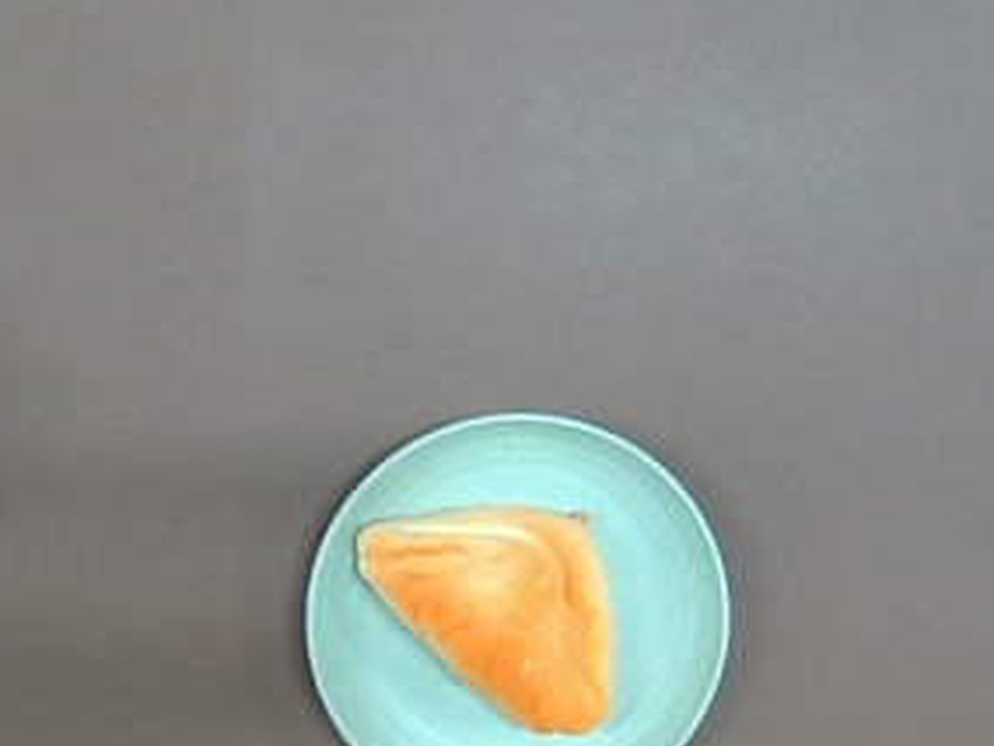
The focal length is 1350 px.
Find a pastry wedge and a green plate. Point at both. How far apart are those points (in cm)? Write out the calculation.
Pastry wedge: at (502, 618), depth ≈ 61.9 cm
Green plate: at (677, 702), depth ≈ 65.5 cm
Offset across the image ≈ 9.6 cm
Depth offset = 65.5 - 61.9 = 3.6 cm
Total distance = √(offset across the image² + depth offset²) = √(9.6² + 3.6²) = 10.3 cm
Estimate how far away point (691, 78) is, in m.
0.620
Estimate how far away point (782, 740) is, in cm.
67.3
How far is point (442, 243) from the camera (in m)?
0.628
